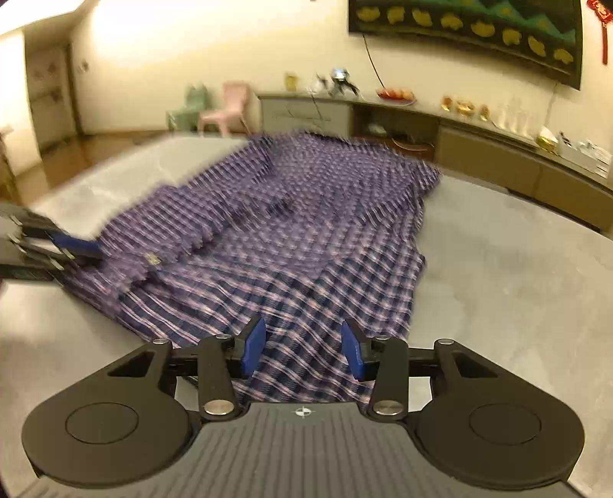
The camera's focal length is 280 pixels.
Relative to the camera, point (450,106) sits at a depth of 134.9 centimeters.
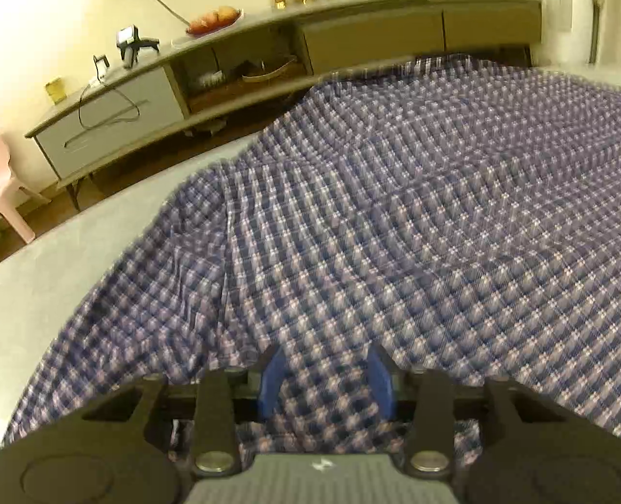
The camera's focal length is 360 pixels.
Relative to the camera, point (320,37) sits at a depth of 118.6 centimeters.
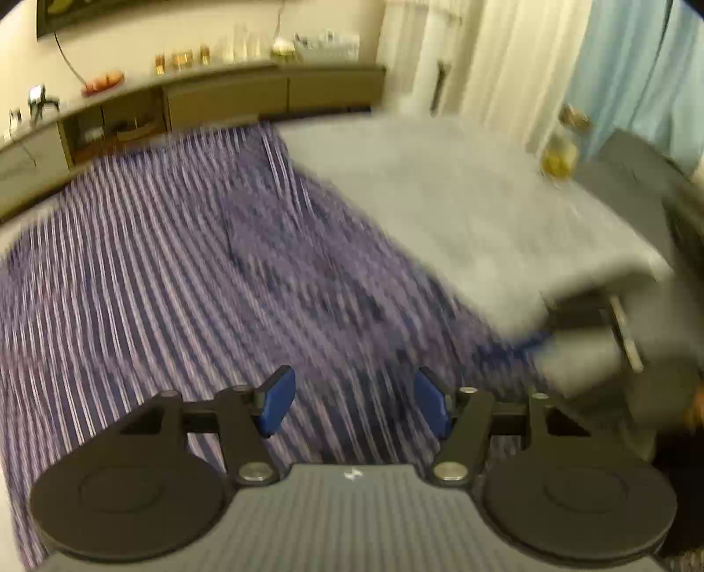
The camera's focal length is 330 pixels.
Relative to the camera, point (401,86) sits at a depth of 159.6 centimeters.
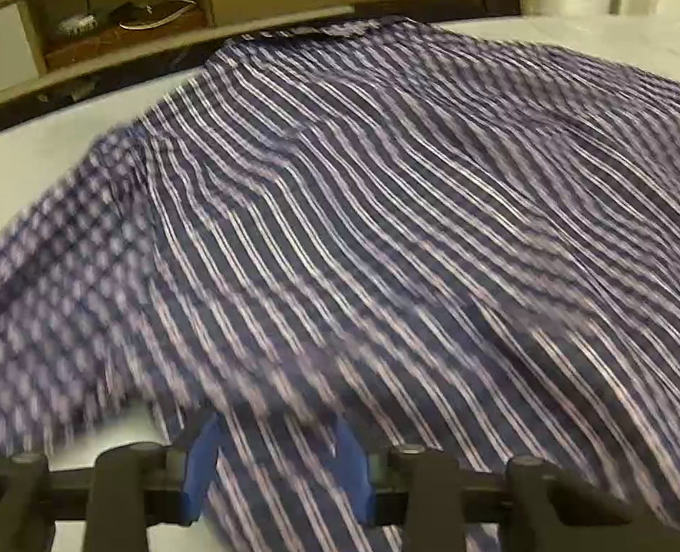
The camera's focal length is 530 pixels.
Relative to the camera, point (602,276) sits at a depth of 25.8 centimeters.
